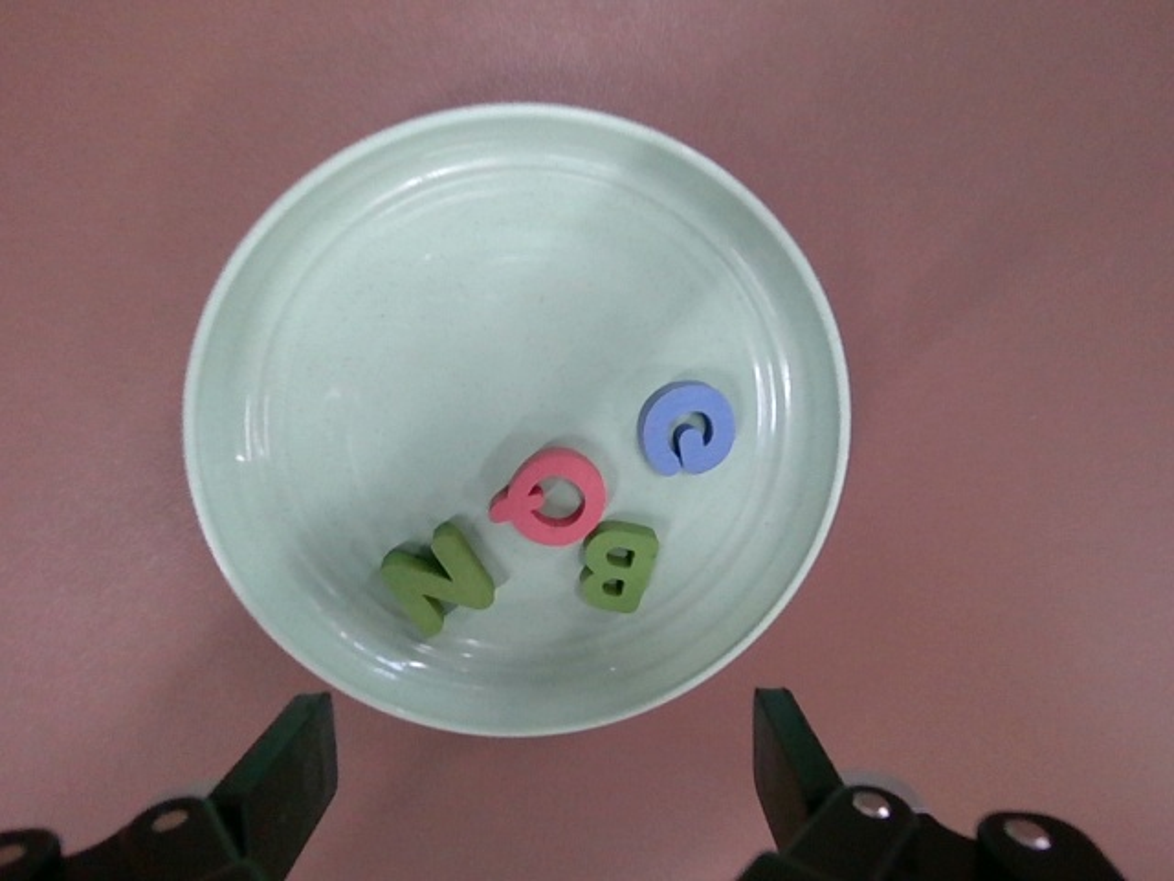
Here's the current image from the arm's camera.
narrower than 100 mm, the pale green plate?
Answer:
No
What's the depth to the pale green plate? A rough figure will do.
Answer:
The distance between the lens and the pale green plate is 232 mm.
